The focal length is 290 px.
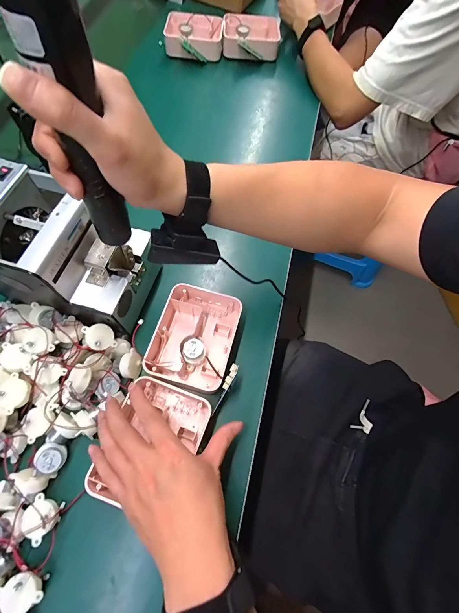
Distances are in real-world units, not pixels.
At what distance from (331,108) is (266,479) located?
0.696 m

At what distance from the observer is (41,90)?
163 millimetres

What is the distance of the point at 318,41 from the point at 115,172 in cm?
63.1

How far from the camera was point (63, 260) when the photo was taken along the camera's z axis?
311 mm

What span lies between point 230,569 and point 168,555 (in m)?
0.051

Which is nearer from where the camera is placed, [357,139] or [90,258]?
[90,258]

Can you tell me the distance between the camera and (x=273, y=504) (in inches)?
16.05

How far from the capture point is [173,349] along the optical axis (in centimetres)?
41.5

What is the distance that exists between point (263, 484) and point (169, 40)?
87.9 centimetres

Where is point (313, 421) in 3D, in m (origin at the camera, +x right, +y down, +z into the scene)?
(0.134, 0.184, 0.467)

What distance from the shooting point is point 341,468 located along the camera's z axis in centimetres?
42.7

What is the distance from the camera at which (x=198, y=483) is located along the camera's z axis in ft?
0.857

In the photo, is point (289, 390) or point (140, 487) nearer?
point (140, 487)

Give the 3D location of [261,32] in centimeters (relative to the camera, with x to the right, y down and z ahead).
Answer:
(7.4, -63.0, 67.5)

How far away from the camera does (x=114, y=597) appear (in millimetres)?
296

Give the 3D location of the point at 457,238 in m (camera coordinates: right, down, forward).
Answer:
(0.190, -0.057, 0.243)

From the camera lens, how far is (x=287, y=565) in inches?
14.82

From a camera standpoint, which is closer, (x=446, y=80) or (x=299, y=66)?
(x=446, y=80)

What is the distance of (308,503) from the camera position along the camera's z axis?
0.410 m

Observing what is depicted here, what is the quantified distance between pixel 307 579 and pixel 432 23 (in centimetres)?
82.6

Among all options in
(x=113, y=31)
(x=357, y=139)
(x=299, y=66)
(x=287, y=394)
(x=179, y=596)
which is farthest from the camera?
(x=113, y=31)

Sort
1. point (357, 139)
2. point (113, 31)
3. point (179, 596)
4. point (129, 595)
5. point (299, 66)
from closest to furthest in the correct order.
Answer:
point (179, 596), point (129, 595), point (299, 66), point (357, 139), point (113, 31)

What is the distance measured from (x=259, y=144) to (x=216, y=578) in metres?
0.634
